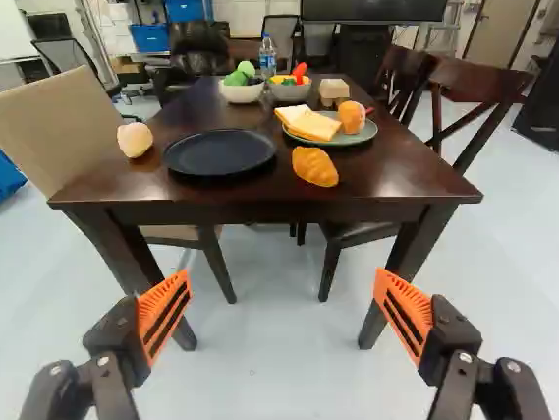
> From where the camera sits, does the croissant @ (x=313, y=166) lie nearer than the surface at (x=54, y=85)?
Yep.
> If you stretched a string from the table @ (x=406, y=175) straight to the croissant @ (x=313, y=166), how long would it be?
196 millimeters.
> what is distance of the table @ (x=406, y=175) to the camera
475 millimeters.
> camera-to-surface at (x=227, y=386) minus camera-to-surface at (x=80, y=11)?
-2617 millimeters.
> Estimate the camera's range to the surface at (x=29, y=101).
612 millimeters.
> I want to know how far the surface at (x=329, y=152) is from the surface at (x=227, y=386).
830 millimeters.
